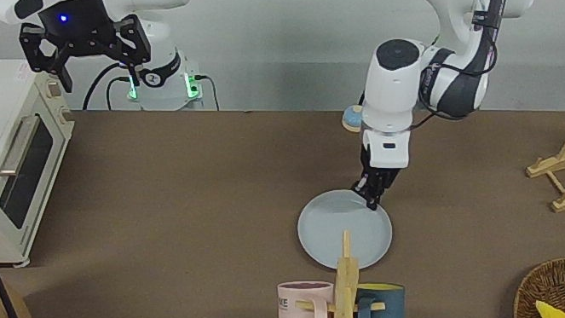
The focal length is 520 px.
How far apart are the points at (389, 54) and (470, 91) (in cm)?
15.2
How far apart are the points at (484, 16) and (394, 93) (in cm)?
19.2
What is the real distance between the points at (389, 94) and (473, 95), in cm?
14.5
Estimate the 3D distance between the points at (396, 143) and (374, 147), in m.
0.039
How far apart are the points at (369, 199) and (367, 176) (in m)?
0.056
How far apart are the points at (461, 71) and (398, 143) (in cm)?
15.5
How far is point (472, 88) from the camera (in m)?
0.853
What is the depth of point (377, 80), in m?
0.833
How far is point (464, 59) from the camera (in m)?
0.858
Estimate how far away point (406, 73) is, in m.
0.814
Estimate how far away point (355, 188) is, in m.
0.991
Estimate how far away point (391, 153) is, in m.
0.884
